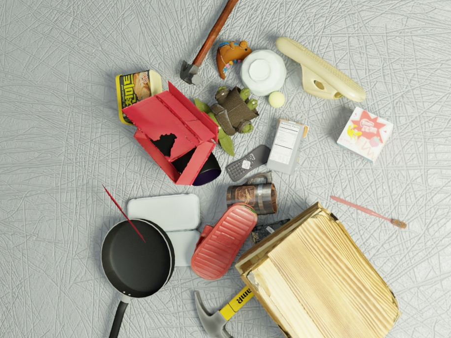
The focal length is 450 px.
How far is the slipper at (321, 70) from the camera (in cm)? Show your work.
Opposite edges: (275, 40), (364, 99)
Physical span parallel to the image plane ≈ 25.3 cm
Apparent span = √((364 − 275)² + (99 − 40)²) = 107 px
Depth = focal length × physical span / apparent span = 450 × 25.3 / 107 = 106.4 cm
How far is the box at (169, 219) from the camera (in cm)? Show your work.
Opposite edges: (127, 214), (200, 214)
Physical span parallel to the image plane ≈ 19.1 cm
Apparent span = 200 − 127 = 73 px
Depth = focal length × physical span / apparent span = 450 × 19.1 / 73 = 117.7 cm
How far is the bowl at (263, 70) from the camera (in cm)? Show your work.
Opposite edges: (240, 72), (286, 72)
Physical span parallel to the image plane ≈ 11.5 cm
Apparent span = 286 − 240 = 46 px
Depth = focal length × physical span / apparent span = 450 × 11.5 / 46 = 112.5 cm
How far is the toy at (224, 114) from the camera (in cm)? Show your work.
Opposite edges: (196, 98), (231, 156)
Physical span parallel to the image plane ≈ 16.9 cm
Apparent span = √((231 − 196)² + (156 − 98)²) = 68 px
Depth = focal length × physical span / apparent span = 450 × 16.9 / 68 = 111.8 cm
